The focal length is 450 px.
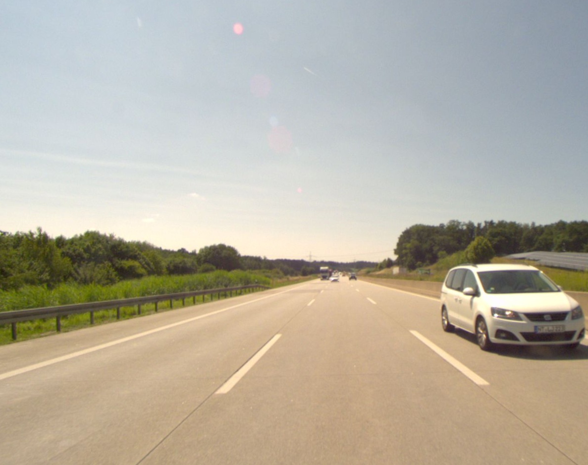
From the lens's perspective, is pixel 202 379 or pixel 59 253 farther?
pixel 59 253

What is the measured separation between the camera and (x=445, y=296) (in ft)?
40.8

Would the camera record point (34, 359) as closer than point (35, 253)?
Yes

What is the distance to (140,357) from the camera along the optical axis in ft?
32.4

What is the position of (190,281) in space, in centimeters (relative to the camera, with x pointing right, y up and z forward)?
(-866, -436, 3947)

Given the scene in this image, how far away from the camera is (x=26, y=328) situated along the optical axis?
15.5m

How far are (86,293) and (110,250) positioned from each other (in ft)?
199

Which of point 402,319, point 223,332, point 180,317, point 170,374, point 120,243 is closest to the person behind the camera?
point 170,374

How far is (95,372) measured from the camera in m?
8.49

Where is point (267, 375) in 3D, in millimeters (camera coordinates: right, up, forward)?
(-414, -2435, 7513)

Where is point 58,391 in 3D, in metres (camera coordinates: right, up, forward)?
(-3.58, -2.47, 7.09)

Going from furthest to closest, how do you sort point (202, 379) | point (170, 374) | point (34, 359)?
point (34, 359), point (170, 374), point (202, 379)

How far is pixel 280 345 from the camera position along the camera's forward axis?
10.8 metres

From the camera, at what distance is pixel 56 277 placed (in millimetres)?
48476

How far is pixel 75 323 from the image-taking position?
18.2 m

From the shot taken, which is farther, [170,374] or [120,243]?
[120,243]

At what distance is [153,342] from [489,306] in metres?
9.18

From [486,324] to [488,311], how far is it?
2.63 ft

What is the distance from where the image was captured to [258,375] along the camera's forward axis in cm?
746

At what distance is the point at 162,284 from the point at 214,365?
26131mm

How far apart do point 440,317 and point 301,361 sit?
5419 mm

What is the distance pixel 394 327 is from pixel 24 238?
4514 cm

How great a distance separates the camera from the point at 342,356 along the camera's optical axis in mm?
8786
